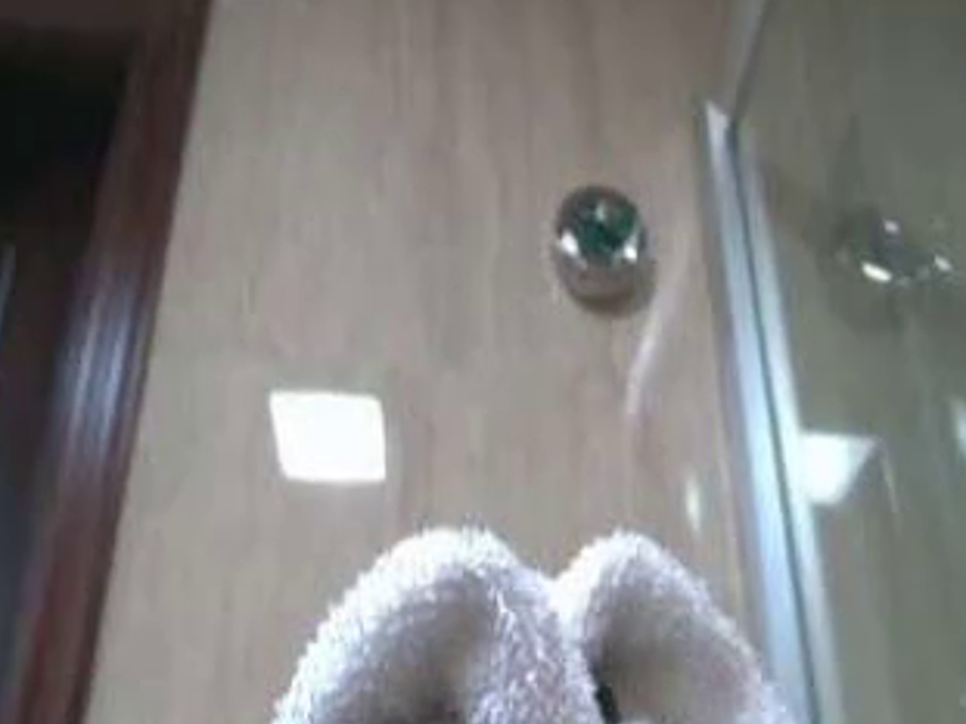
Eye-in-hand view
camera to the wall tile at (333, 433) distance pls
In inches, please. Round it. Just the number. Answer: 33
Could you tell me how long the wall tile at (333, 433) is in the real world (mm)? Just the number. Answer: 96
